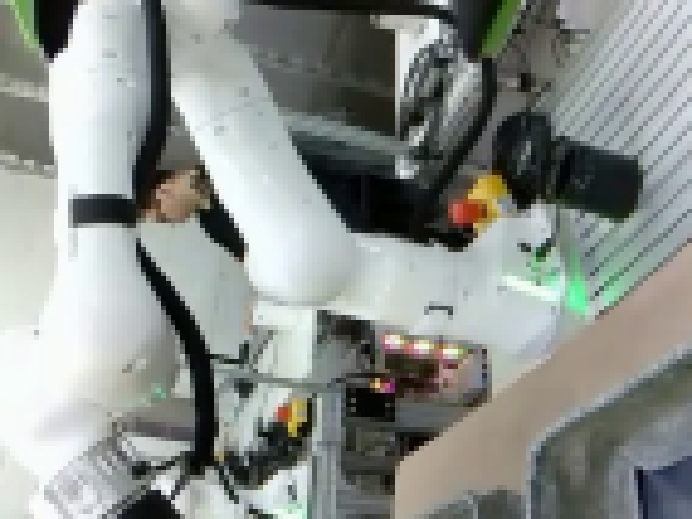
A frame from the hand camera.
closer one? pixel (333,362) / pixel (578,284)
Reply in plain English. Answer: Pixel (578,284) is closer.
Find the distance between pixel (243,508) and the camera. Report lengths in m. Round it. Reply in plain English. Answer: About 1.8 m from the camera.
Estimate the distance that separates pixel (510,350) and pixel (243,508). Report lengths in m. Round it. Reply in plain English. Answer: 1.1 m
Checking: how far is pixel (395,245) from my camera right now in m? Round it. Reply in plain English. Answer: That's 0.9 m.
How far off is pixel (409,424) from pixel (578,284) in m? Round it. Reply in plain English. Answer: Around 1.3 m.
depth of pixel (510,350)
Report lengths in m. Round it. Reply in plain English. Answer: Pixel (510,350) sits about 0.9 m away.
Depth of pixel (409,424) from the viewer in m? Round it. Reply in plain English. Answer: It's about 2.1 m away.
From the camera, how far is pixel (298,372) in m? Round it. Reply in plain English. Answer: Looks like 2.1 m.
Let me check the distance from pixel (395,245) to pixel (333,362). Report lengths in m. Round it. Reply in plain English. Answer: Around 1.3 m, point to point.
